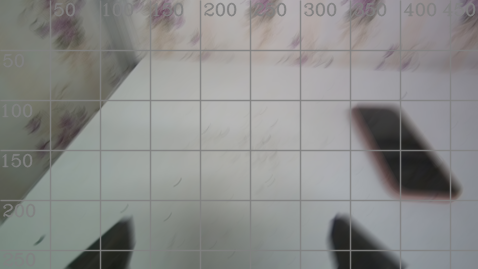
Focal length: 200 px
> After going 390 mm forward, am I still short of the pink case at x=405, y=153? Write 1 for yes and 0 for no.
0
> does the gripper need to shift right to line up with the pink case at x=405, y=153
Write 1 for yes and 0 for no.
1
